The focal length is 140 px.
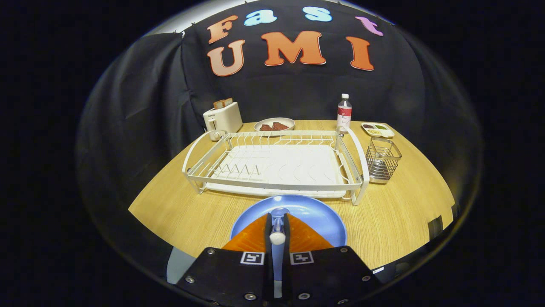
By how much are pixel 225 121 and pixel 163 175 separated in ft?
1.217

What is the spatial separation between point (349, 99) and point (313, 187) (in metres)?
0.722

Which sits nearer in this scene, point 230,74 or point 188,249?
point 188,249

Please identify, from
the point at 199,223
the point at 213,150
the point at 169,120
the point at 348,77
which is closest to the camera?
the point at 199,223

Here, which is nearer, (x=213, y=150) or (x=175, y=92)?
(x=213, y=150)

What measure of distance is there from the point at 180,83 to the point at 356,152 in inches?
41.83

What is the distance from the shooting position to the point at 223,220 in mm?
252

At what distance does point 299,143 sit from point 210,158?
0.326 meters

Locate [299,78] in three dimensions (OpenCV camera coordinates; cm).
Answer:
(12.9, -51.3, 64.8)

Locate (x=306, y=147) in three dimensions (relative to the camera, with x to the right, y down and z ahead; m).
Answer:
(0.099, -0.043, 0.453)

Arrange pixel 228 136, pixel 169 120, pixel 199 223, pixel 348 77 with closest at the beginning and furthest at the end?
pixel 199 223 < pixel 228 136 < pixel 348 77 < pixel 169 120

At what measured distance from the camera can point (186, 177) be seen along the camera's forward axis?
28.3cm

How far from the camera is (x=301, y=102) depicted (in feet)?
2.413

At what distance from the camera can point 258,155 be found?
449 mm

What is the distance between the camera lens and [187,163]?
0.470 meters

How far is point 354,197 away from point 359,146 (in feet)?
0.390

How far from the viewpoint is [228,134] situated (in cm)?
46.5

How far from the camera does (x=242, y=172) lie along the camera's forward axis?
1.264 ft

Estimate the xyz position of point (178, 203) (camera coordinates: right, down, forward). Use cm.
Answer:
(-27.1, 14.0, 29.6)

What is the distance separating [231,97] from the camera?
78.1 cm

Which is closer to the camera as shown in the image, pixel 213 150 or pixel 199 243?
pixel 199 243

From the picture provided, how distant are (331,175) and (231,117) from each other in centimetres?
50.4

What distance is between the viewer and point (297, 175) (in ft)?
1.135
